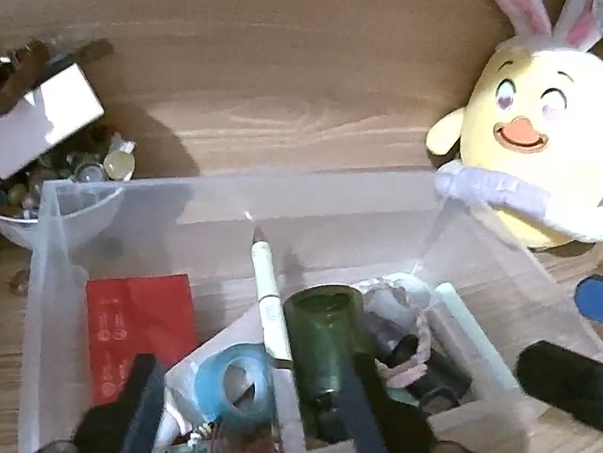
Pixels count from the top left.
Input: What horizontal direction, left or right, takes the plush to the tape roll in this picture?
Output: left
Input: Is the width of the tape roll over 7cm? Answer yes or no.
Output: no
Input: Would getting the plush to the tape roll involve moving it closer to the camera or farther from the camera?
Output: closer
